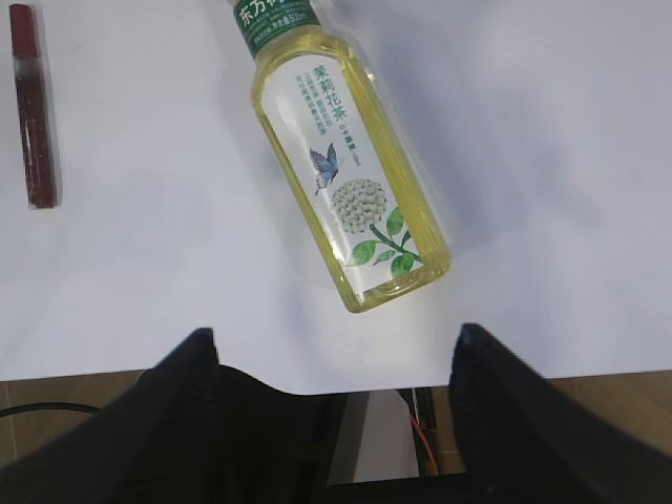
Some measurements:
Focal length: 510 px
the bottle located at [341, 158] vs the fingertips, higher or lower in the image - higher
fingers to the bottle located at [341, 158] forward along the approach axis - 138 mm
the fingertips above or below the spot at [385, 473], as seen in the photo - above
